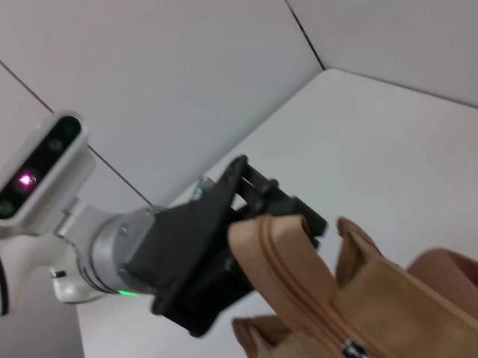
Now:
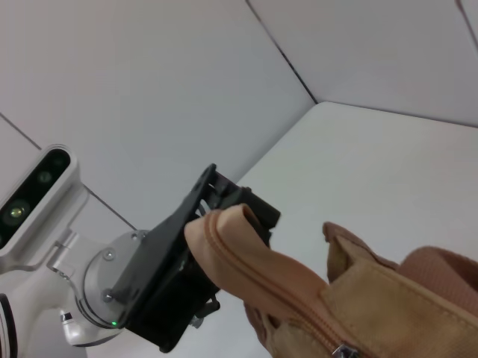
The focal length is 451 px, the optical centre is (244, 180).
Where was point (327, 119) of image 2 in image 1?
[334, 88]
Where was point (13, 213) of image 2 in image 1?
[23, 181]
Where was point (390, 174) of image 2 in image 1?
[394, 152]
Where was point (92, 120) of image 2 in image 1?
[95, 73]
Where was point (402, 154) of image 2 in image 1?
[408, 132]
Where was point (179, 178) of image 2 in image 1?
[180, 138]
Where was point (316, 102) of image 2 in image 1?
[323, 68]
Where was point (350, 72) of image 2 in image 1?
[363, 42]
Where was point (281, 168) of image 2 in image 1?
[284, 135]
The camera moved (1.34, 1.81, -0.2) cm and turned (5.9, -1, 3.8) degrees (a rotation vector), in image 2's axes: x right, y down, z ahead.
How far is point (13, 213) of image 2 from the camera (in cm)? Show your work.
Same point in image 1: (23, 181)
Lens distortion: small
Without the rotation = (23, 181) rotated by (-5.9, 1, -3.8) degrees = (33, 242)
Parallax in y = 242 − 213 = 29 px
Pixels from centre = 242 − 180 = 62 px
Depth = (focal length × move down − pixels from centre × move ahead) ÷ parallax = (451 × 1.81 − 62 × (-0.2)) ÷ 29 = (816.31 − (-12.4)) ÷ 29 = 828.71 ÷ 29 = 28.6 cm
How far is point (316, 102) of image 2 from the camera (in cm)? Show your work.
Same point in image 1: (323, 68)
Lens distortion: small
Without the rotation = (323, 68) rotated by (-5.9, 1, -3.8) degrees = (323, 111)
Parallax in y = 111 − 102 = 9 px, too small to triangulate
Depth ≈ 86.1 cm
